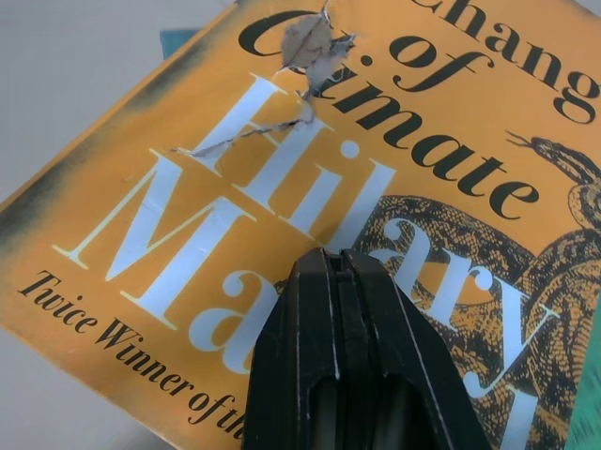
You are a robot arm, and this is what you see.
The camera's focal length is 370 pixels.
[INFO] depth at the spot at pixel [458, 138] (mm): 126
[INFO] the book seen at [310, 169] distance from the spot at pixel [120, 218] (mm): 57
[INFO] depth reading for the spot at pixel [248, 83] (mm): 123
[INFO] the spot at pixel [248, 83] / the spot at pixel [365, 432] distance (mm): 105
